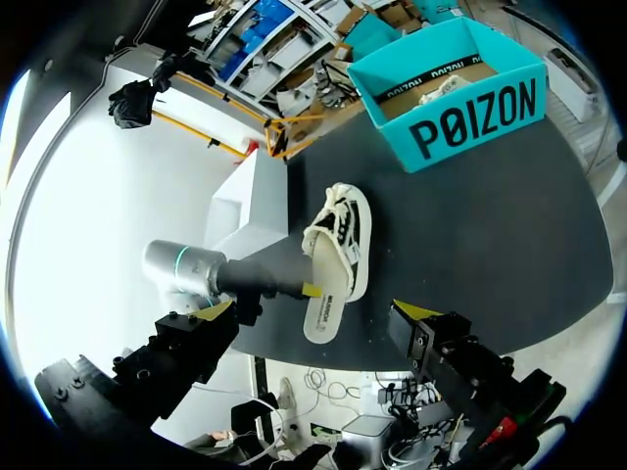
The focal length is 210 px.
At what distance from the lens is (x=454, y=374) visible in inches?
1.71

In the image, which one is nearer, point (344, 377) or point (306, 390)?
point (344, 377)

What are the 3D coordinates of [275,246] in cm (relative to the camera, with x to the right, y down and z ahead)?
(-12.5, 4.2, 65.3)

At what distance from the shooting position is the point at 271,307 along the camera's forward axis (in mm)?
587

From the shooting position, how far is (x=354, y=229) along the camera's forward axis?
405 mm

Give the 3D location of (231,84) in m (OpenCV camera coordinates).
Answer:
(-0.994, -1.772, 1.857)

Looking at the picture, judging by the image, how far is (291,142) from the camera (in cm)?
214.8

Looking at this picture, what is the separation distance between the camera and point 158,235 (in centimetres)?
132.9

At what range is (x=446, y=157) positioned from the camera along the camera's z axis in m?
0.341

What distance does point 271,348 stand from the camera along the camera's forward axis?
0.543 m

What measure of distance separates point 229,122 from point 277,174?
1.777 meters

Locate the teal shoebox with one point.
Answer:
(480,112)

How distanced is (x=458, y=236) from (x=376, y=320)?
0.728 ft

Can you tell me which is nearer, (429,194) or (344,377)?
(429,194)

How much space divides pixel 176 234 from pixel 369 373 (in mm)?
1726

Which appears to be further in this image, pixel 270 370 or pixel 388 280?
pixel 270 370

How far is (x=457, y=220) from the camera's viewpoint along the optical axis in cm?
31.0

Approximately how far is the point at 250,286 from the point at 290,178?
1.511ft
